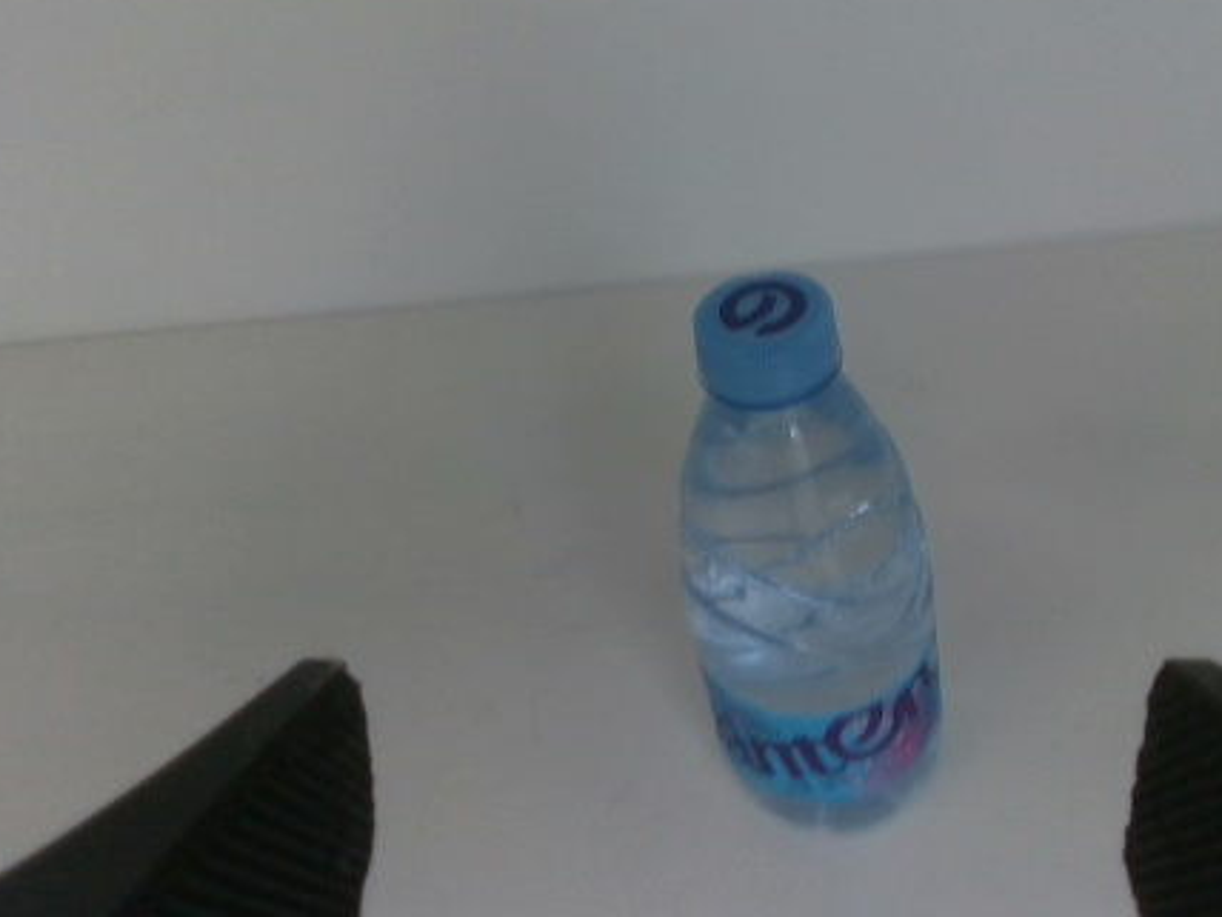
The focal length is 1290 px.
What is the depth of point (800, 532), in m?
0.285
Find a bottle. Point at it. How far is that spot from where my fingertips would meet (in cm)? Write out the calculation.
Where the fingertips would meet: pixel (758, 748), depth ≈ 11.9 cm
Bottle: pixel (815, 575), depth ≈ 29.2 cm
Ahead = object depth − fingertip depth = 29.2 − 11.9 = 17.3 cm
Right of the fingertips ≈ 2.2 cm
Down from the fingertips ≈ 0.7 cm
Total distance = √(ahead² + right² + down²) = √(17.3² + 2.2² + 0.7²) = 17.5 cm
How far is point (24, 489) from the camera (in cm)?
55.1
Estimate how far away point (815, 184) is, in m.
0.545
